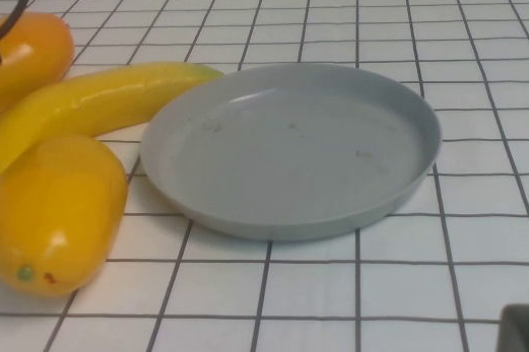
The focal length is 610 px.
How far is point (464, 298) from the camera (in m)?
0.309
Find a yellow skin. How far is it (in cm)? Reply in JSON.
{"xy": [57, 202], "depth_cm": 29.8}
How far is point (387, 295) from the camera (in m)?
0.313
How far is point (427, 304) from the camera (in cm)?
30.7
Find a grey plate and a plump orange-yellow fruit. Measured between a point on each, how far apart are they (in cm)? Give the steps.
Grey plate: pixel (301, 151), depth ≈ 41.1 cm
Plump orange-yellow fruit: pixel (37, 50), depth ≈ 44.8 cm
Difference in the image plane ≈ 20.6 cm
Depth difference = 44.8 - 41.1 = 3.7 cm
Distance = √(difference in the image plane² + depth difference²) = √(20.6² + 3.7²) = 20.9 cm
